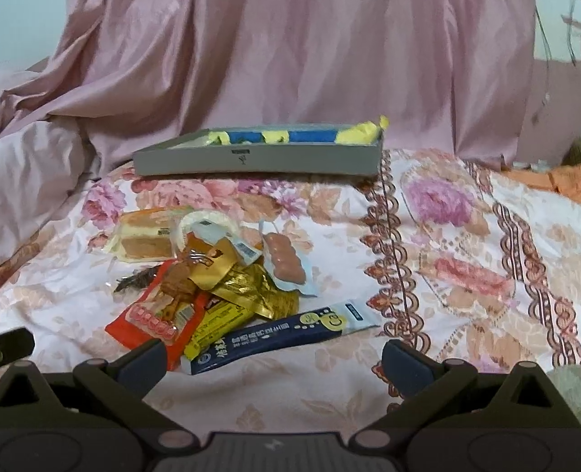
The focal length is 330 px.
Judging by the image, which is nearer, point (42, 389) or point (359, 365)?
point (42, 389)

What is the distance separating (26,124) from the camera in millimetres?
425

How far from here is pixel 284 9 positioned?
59.9 centimetres

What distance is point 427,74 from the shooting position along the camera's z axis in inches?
24.73

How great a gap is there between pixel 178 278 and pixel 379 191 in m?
0.253

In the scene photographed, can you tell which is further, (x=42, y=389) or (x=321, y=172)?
(x=321, y=172)

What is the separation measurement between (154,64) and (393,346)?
0.632 metres

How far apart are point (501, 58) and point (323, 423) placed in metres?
0.735

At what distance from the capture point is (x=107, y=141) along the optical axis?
55.8cm

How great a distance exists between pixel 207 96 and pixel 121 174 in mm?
290

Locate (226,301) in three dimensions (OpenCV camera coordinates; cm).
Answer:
(-5.7, 5.8, 28.9)

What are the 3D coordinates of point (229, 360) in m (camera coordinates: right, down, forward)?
(-0.047, 0.097, 0.245)

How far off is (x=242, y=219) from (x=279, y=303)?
0.167 metres

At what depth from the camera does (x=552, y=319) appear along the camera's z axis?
0.805 feet

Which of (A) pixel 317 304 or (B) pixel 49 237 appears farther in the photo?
(B) pixel 49 237

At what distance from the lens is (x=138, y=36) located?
0.555 metres

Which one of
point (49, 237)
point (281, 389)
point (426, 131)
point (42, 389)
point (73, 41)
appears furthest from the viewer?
point (426, 131)

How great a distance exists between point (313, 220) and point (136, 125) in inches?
16.90

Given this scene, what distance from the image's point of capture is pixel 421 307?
294mm

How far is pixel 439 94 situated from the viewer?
2.157 ft

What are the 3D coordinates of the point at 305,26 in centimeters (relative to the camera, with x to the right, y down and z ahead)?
(3.4, -42.9, 58.9)

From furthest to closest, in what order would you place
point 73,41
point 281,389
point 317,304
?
point 73,41 → point 317,304 → point 281,389

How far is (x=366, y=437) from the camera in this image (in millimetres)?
51
